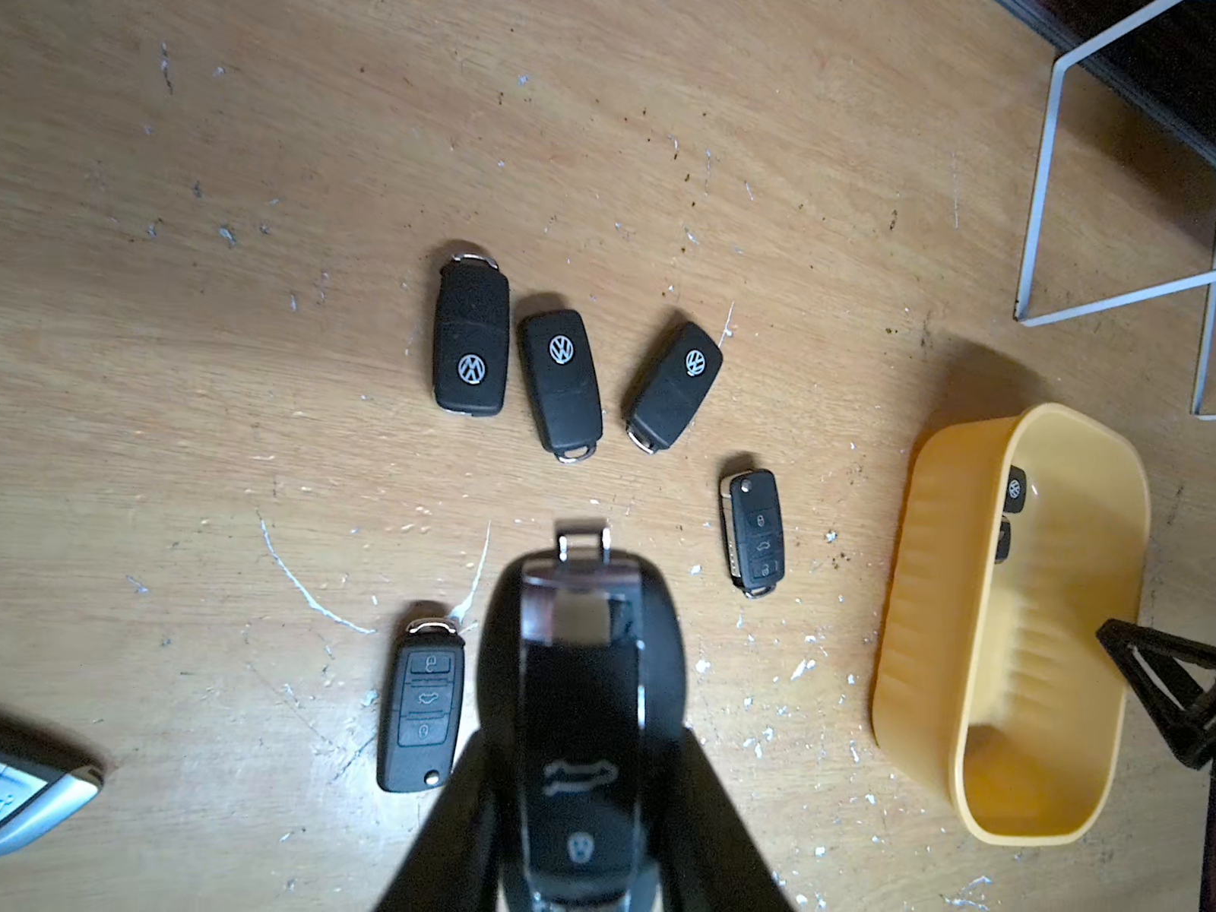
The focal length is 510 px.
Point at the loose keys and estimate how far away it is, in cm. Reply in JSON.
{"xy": [562, 378], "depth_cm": 24.7}
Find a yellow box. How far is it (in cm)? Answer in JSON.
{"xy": [930, 632], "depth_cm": 31.3}
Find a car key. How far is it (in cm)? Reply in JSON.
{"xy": [581, 632], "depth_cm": 7.6}
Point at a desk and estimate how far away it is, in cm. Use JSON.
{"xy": [140, 275], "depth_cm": 19.9}
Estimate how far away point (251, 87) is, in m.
0.212
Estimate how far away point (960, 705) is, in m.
0.285
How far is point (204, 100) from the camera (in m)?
0.206
